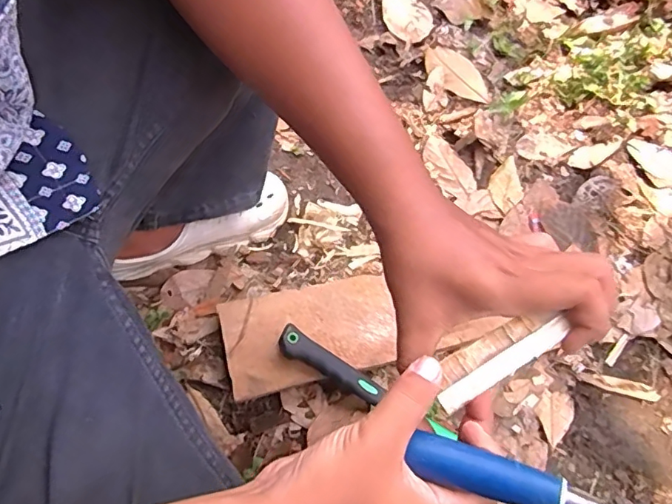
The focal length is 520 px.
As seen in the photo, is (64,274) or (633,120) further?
(633,120)

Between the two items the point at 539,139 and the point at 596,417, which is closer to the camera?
the point at 596,417

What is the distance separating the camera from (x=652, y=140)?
821mm

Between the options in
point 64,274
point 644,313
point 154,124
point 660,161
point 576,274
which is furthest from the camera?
point 660,161

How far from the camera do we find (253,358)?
1.889 ft

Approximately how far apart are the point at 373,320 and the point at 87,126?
380 millimetres

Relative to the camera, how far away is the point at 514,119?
2.746 ft

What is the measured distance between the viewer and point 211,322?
631 millimetres

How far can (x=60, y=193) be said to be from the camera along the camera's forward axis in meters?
0.34

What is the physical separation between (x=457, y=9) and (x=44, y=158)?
0.82 metres

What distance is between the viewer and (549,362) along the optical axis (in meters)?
0.65

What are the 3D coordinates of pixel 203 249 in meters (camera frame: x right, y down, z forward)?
(-0.166, -0.003, 0.662)

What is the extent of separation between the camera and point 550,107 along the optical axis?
0.85 metres

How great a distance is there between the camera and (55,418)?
313 mm

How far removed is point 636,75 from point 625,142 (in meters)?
0.12

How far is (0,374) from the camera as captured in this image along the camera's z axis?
303mm

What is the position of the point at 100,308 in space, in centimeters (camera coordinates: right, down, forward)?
(-15.9, 3.8, 35.4)

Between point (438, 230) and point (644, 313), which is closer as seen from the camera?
point (438, 230)

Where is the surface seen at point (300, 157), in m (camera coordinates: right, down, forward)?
(-0.053, -0.143, 0.793)

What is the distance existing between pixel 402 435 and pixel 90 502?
183 millimetres

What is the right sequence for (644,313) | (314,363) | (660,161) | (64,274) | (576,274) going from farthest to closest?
(660,161) → (644,313) → (314,363) → (64,274) → (576,274)

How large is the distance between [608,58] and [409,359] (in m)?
0.75

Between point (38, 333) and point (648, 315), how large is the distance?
68.0cm
